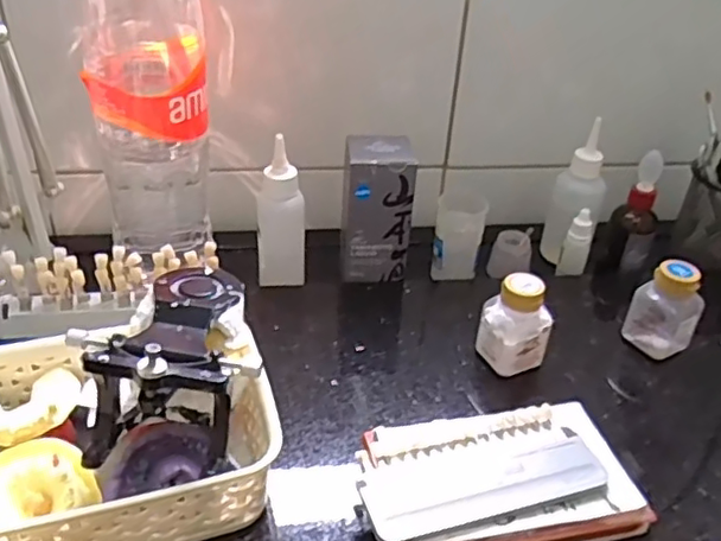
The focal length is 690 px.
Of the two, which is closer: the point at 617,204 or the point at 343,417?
the point at 343,417

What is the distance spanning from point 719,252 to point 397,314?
34.1cm

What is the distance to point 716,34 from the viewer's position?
700mm

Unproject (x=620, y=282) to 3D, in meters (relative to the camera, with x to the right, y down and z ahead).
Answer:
(0.248, 0.012, 0.657)

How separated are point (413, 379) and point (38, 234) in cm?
31.1

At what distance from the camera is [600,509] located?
40.4cm

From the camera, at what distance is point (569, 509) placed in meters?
0.401

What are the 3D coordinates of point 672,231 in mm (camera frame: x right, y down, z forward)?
(320, -40, 708)

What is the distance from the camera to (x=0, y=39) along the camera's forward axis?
1.504ft

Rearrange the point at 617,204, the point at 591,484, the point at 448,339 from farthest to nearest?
the point at 617,204
the point at 448,339
the point at 591,484

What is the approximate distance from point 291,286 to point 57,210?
25.9 cm

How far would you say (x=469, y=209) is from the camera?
2.092 feet

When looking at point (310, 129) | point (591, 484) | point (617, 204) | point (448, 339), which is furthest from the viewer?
point (310, 129)

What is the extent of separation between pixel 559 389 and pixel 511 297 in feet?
0.273

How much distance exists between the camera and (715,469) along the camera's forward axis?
460mm

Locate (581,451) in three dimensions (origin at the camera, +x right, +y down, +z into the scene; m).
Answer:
(0.140, 0.114, 0.435)

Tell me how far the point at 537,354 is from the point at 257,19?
693 mm

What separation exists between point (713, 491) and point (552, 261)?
0.936 ft

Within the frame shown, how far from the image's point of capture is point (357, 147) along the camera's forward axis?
0.571 meters

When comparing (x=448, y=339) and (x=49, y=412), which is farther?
(x=448, y=339)

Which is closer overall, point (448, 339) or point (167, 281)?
point (167, 281)

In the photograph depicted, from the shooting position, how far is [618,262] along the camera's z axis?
2.128ft

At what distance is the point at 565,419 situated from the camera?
459 millimetres
